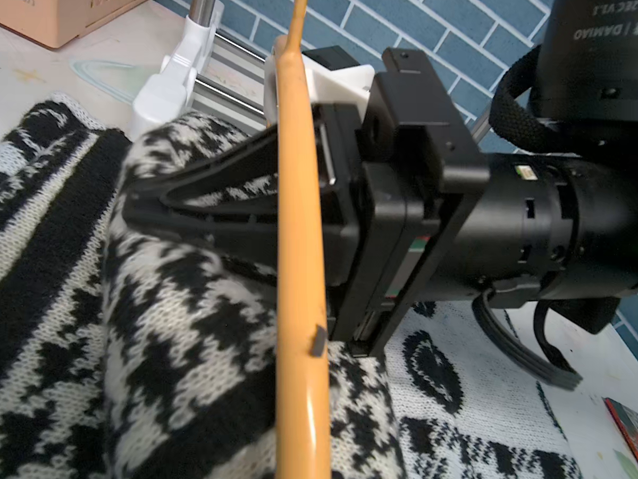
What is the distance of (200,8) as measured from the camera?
0.35 m

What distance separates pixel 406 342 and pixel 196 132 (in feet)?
0.63

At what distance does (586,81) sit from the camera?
0.12 meters

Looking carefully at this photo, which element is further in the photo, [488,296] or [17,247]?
[17,247]

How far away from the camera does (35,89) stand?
26.2 cm

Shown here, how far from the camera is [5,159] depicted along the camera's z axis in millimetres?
201

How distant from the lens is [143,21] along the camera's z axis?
0.42 meters

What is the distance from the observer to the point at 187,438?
8.7 centimetres

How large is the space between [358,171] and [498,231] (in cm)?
5.6

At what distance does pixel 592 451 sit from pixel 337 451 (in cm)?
32.2

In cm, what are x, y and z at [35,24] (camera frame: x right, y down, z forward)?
(-22.6, -16.0, 28.7)

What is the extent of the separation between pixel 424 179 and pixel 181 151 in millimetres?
122

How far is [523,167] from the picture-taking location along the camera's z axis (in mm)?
133

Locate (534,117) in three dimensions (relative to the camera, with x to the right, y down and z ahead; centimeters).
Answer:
(8.3, -4.4, 14.4)

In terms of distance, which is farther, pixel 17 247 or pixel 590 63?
pixel 17 247

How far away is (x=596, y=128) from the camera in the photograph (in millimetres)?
131

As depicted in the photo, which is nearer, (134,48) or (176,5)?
(134,48)
